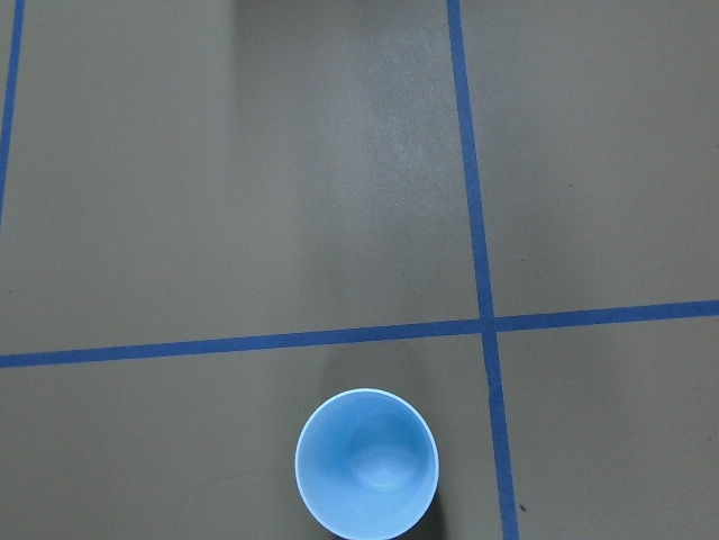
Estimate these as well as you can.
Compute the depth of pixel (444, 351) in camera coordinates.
0.359 metres, roughly.
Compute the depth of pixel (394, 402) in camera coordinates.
0.294 metres, roughly.
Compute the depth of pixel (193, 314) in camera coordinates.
0.394 metres, roughly.
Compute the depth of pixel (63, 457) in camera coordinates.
0.387 metres, roughly.
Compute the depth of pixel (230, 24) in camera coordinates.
0.441 metres, roughly.
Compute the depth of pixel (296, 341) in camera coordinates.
0.377 metres, roughly.
